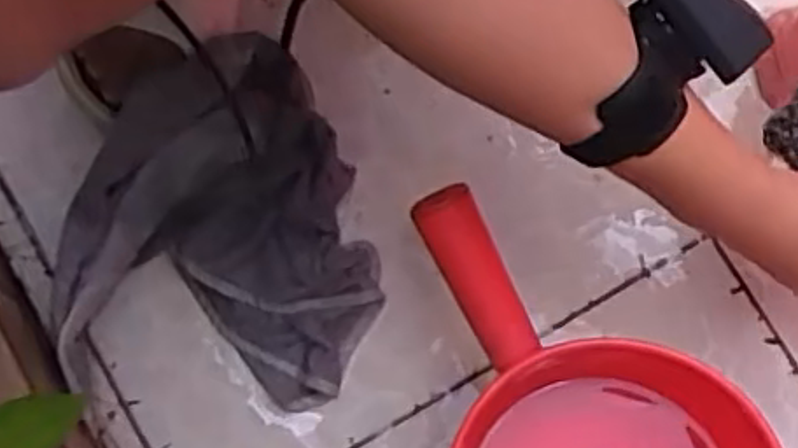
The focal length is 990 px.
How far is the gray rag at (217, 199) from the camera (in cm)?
64.8
